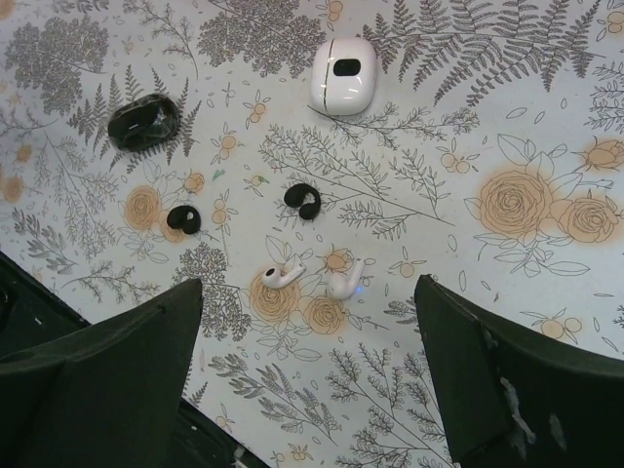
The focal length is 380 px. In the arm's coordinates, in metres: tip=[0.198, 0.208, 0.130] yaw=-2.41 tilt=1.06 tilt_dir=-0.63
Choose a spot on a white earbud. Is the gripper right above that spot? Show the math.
White earbud: at (341, 287)
Going straight down, the gripper lands at: (371, 290)
Offset right in the picture ≈ -0.019 m
Offset up in the picture ≈ 0.002 m
Picture right, in the arm's axes = (cos(yaw), sin(yaw)) = (cos(-2.41), sin(-2.41)) = (-0.744, -0.668)
Picture up, in the arm's axes = (-sin(yaw), cos(yaw)) = (0.668, -0.744)
Move = offset right · picture right + offset up · picture up = -0.019 · (-0.744, -0.668) + 0.002 · (0.668, -0.744) = (0.015, 0.011) m
New position = tip + move = (0.198, 0.208) + (0.015, 0.011) = (0.213, 0.219) m
Length of the move = √(0.015² + 0.011²) = 0.019 m
Lined up (within 0.02 m)? 0.019 < 0.02, so yes
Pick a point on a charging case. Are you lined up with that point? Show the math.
Charging case: at (345, 62)
Going straight down, the gripper lands at: (371, 290)
Offset right in the picture ≈ -0.008 m
Offset up in the picture ≈ 0.151 m
Picture right, in the arm's axes = (cos(yaw), sin(yaw)) = (cos(-2.41), sin(-2.41)) = (-0.744, -0.668)
Picture up, in the arm's axes = (-sin(yaw), cos(yaw)) = (0.668, -0.744)
Move = offset right · picture right + offset up · picture up = -0.008 · (-0.744, -0.668) + 0.151 · (0.668, -0.744) = (0.107, -0.107) m
New position = tip + move = (0.198, 0.208) + (0.107, -0.107) = (0.305, 0.101) m
Length of the move = √(0.107² + (-0.107)²) = 0.151 m
Lined up (within 0.02 m)? 0.151 ≥ 0.02, so no
